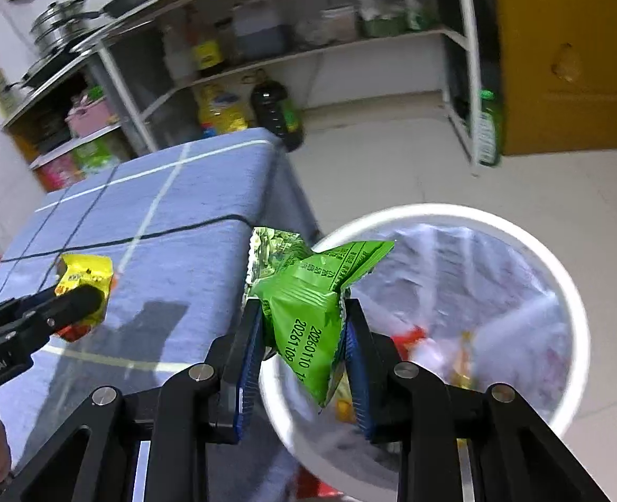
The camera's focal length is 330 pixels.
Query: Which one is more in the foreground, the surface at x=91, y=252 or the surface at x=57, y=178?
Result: the surface at x=91, y=252
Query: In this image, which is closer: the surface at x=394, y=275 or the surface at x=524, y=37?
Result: the surface at x=394, y=275
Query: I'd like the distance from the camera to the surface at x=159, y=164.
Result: ~46.0 cm
